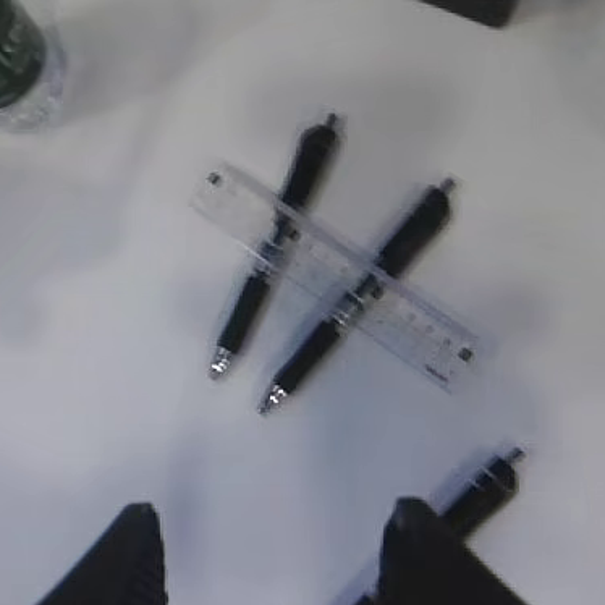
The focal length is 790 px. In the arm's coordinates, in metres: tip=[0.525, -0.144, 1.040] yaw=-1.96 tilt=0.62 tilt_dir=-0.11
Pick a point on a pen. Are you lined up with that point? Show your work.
Pen: pixel (494, 486)
Spot straight below the gripper: (361, 497)
Offset right in the picture: about 0.058 m
Offset up in the picture: about 0.006 m
Picture right, in the arm's axes = (cos(yaw), sin(yaw)) = (cos(-1.96), sin(-1.96)) = (-0.379, -0.925)
Picture up, in the arm's axes = (-sin(yaw), cos(yaw)) = (0.925, -0.379)
Move = offset right * picture right + offset up * picture up = 0.058 * (-0.379, -0.925) + 0.006 * (0.925, -0.379) = (-0.016, -0.056) m
Goal = tip + move = (0.525, -0.144) + (-0.016, -0.056) = (0.509, -0.200) m
Length of the move = sqrt((-0.016)^2 + (-0.056)^2) = 0.058 m
Lined up (within 0.02 m)? 0.058 >= 0.02, so no
